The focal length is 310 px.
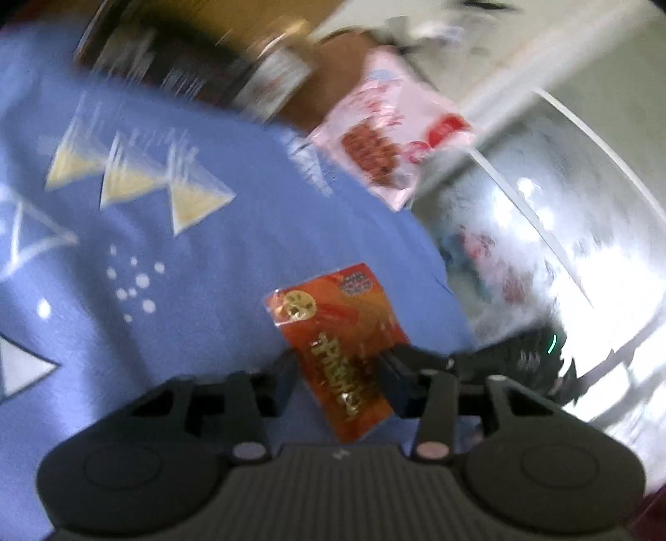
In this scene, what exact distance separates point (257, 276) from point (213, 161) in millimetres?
114

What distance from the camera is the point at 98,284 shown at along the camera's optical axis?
0.323 feet

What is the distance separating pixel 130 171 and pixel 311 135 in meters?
0.437

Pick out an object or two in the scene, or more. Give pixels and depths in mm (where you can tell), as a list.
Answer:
- blue patterned cloth (187, 271): 144 mm
- orange snack packet (335, 346): 170 mm
- clear plastic bin (541, 250)
- pink-and-white snack bag (391, 142): 476 mm

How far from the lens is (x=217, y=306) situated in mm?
146

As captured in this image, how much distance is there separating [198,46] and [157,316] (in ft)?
0.906

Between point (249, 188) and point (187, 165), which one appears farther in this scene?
point (249, 188)

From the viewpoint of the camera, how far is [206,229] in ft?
0.565

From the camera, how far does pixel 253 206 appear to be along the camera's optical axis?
0.227 metres

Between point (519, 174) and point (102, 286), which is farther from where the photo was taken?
point (519, 174)

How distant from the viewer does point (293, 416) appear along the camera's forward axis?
0.462 ft

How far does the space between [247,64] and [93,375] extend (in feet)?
1.128

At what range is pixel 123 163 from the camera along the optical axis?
0.475ft

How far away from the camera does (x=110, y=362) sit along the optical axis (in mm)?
88

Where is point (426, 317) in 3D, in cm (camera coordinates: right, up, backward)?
(10.4, -3.8, -36.3)

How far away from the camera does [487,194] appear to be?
2.133 feet

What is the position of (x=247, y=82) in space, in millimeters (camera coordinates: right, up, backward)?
(-122, 267, -331)
